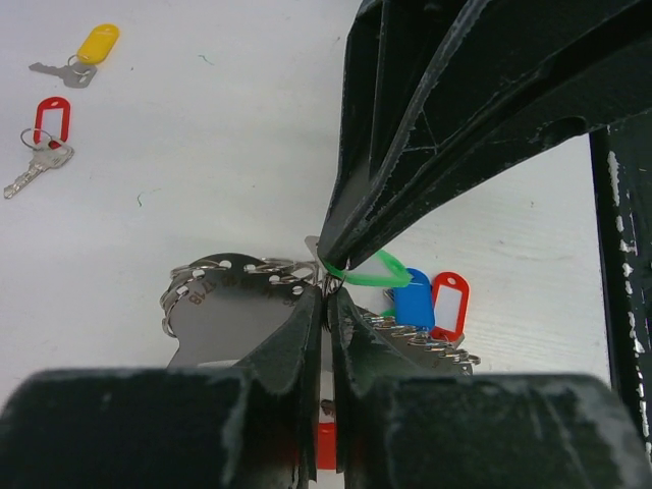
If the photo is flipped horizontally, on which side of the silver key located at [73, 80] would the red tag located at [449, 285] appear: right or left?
left
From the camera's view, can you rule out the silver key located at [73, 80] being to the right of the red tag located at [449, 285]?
yes
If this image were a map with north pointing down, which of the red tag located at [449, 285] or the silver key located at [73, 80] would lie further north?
the red tag
